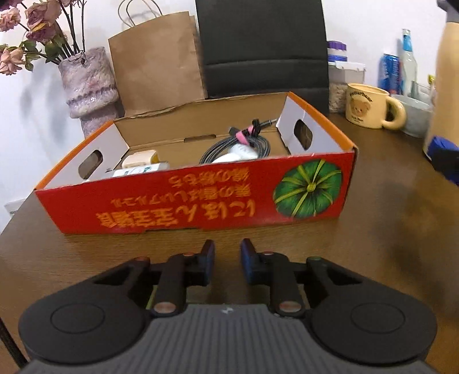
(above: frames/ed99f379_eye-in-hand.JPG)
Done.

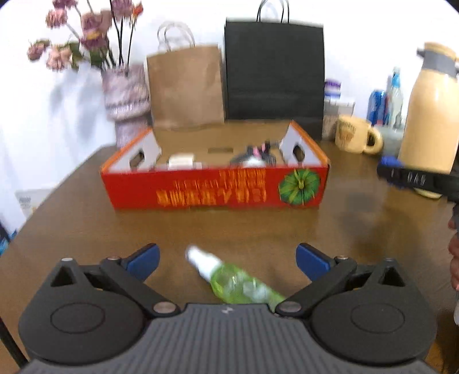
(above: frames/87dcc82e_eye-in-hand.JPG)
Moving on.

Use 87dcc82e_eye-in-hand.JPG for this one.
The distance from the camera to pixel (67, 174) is 28.2 in.
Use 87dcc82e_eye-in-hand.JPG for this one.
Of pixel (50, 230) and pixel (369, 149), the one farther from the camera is pixel (369, 149).
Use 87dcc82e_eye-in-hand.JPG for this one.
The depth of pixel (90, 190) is 15.0 in.
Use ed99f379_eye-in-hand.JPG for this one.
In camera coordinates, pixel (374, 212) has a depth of 7.2 in.
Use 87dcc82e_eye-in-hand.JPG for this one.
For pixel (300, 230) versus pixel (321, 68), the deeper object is pixel (321, 68).
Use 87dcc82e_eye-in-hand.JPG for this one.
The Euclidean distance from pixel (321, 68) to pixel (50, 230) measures 27.2 in.
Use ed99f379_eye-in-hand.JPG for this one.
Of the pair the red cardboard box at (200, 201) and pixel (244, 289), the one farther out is the red cardboard box at (200, 201).
